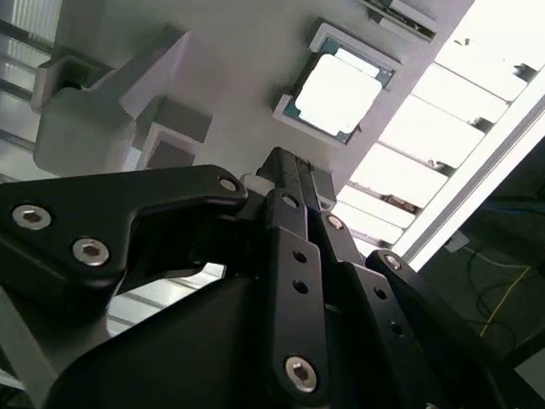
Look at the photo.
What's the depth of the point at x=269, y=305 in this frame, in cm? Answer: 7.4 cm
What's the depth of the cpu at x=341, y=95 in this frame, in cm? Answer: 25.2 cm
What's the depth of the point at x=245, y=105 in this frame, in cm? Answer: 27.2 cm
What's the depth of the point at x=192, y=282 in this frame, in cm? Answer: 37.3 cm
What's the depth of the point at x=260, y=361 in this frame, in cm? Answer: 6.4 cm
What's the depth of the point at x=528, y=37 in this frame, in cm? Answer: 25.3 cm
